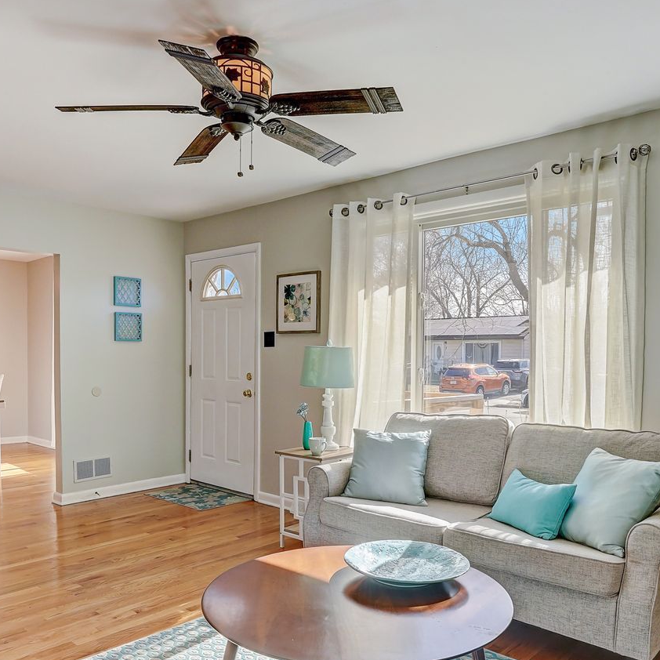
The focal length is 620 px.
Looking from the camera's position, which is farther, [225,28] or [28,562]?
[28,562]

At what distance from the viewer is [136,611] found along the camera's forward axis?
9.99 ft

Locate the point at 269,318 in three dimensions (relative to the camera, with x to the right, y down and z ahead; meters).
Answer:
(-0.51, -0.09, 5.21)

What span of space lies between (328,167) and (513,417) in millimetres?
2033

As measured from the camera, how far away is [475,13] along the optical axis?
91.7 inches

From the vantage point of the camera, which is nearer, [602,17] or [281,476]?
[602,17]

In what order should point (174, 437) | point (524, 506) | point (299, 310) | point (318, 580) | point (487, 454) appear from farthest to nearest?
1. point (174, 437)
2. point (299, 310)
3. point (487, 454)
4. point (524, 506)
5. point (318, 580)

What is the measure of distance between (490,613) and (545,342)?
186 cm

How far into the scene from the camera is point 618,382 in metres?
3.17

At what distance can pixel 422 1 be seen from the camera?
2257 mm

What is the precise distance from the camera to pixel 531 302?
3.55 metres

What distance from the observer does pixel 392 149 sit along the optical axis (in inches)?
152

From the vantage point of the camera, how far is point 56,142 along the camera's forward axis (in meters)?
3.76

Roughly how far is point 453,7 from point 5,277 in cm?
778

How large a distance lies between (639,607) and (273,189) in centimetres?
370

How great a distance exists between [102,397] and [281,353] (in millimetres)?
1708

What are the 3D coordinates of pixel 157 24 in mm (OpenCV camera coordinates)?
(-644, -1141, 2418)

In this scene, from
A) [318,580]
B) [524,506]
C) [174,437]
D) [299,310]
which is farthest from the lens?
[174,437]

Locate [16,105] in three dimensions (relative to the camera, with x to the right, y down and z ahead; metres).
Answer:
(-1.56, -1.12, 3.21)

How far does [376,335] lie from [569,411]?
4.67ft

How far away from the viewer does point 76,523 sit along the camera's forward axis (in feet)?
15.2

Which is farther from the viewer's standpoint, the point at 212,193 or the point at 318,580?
the point at 212,193

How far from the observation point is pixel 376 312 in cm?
427
